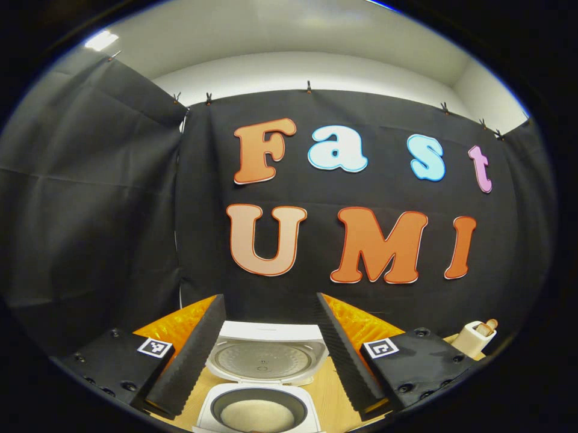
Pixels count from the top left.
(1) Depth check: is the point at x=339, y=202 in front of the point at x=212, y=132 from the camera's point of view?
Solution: yes
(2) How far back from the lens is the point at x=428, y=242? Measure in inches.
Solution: roughly 24.1 inches
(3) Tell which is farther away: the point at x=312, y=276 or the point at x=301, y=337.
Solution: the point at x=312, y=276
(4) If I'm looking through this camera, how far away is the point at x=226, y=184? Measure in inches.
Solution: roughly 31.7 inches
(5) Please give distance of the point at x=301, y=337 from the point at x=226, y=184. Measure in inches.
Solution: roughly 29.0 inches
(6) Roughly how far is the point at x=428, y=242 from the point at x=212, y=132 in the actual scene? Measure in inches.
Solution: roughly 45.2 inches
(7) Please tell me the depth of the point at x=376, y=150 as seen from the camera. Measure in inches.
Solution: roughly 27.6 inches
